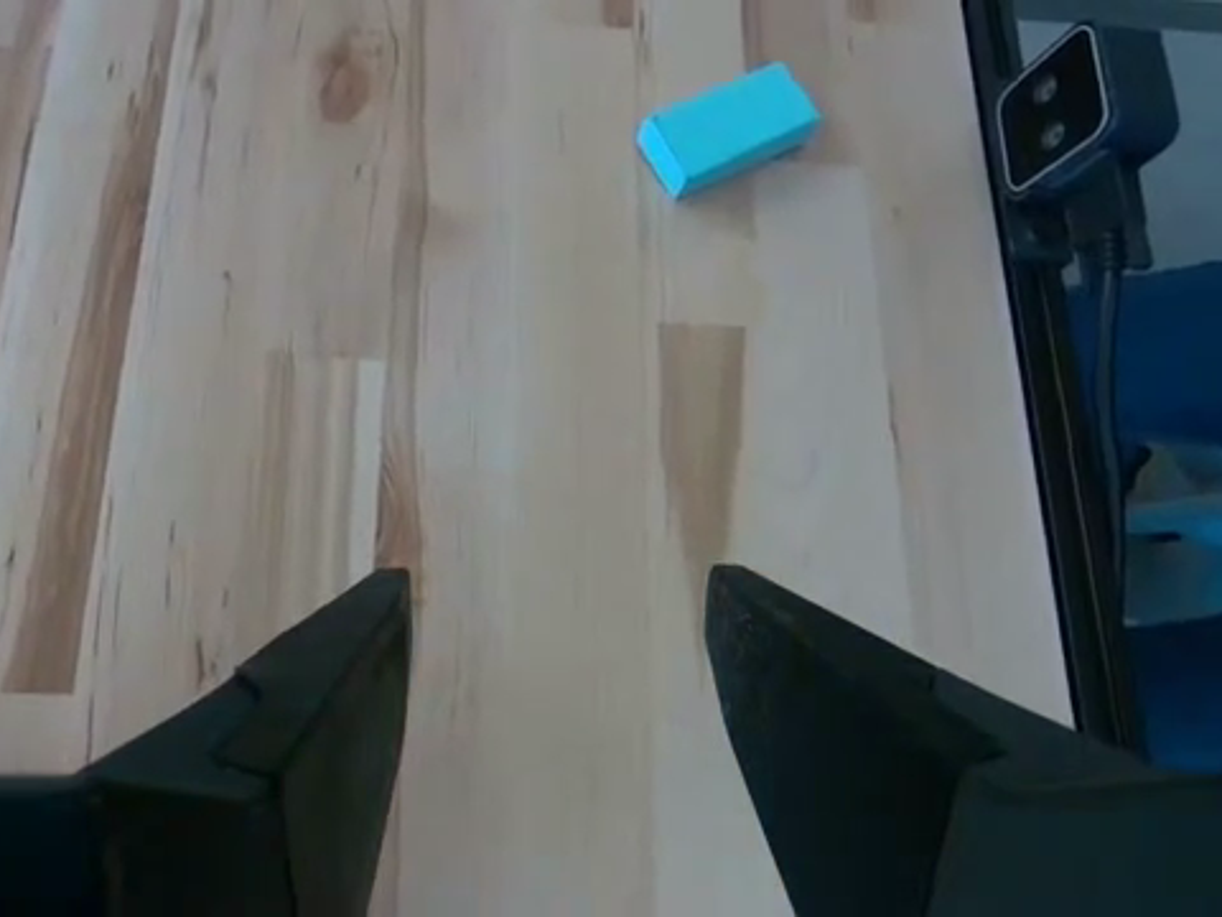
For the teal block, the width is 3.2 centimetres.
The physical length of the teal block comes to roughly 6.4 centimetres.
